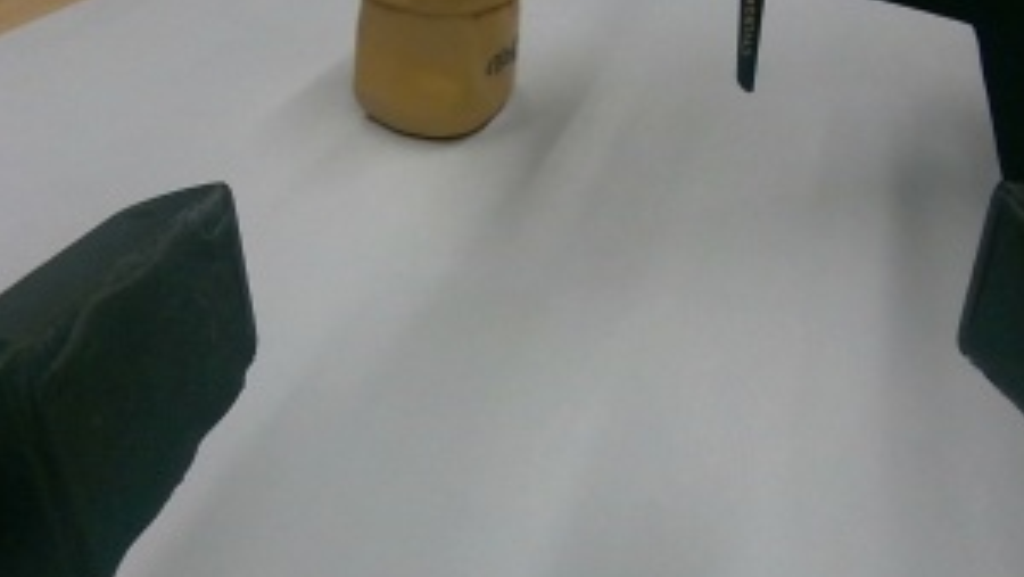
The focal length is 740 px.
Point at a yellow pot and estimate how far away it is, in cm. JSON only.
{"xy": [438, 35], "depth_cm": 31.3}
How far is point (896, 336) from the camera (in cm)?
27.2
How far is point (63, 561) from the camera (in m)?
0.055
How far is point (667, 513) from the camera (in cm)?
20.9
